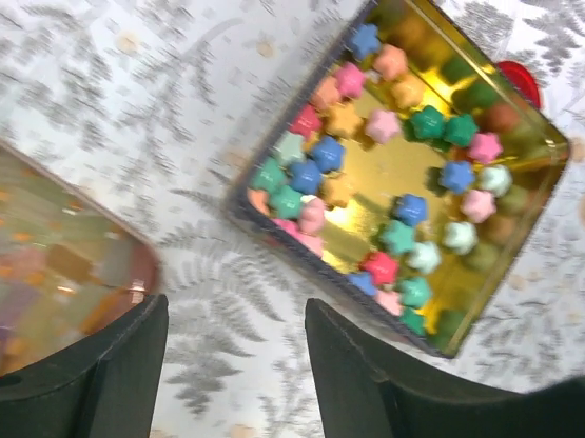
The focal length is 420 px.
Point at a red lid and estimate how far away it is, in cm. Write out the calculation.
Location: (525, 76)
Edges: (505, 61), (540, 98)
Span in pixels = sqrt((540 - 505)^2 + (98 - 61)^2) = 51 px
True span ≈ 4.1 cm
Depth = focal length * true span / span in pixels = 420 * 4.1 / 51 = 33.8 cm
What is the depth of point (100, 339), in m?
0.10
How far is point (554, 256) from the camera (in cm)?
33.9
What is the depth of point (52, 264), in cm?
23.0
